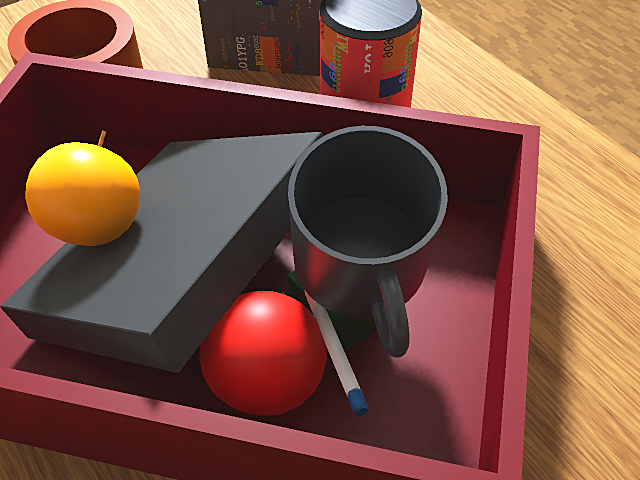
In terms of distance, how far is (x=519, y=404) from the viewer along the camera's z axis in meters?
0.357

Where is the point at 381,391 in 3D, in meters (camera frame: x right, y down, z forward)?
(0.038, 0.093, 0.442)

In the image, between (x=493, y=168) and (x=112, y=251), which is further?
(x=493, y=168)

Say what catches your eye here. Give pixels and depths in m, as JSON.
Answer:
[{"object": "box", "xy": [169, 254], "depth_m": 0.411}, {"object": "can", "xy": [369, 49], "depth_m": 0.506}]

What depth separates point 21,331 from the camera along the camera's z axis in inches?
18.51

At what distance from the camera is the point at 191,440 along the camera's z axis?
360 millimetres

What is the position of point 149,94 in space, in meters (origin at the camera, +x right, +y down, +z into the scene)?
(-0.126, -0.107, 0.533)

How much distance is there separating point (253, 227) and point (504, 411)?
16.7 centimetres

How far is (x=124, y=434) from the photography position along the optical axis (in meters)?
0.375

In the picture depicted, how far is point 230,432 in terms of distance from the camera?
0.348 metres

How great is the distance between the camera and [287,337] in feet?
1.269

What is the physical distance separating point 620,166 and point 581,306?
0.147 metres

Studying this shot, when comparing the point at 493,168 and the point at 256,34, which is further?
the point at 256,34

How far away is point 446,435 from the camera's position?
423mm

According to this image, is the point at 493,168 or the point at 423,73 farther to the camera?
the point at 423,73

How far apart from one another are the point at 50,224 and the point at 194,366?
12.3cm

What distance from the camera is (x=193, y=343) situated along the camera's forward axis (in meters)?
0.379

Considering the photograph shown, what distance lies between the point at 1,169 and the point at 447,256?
1.068ft
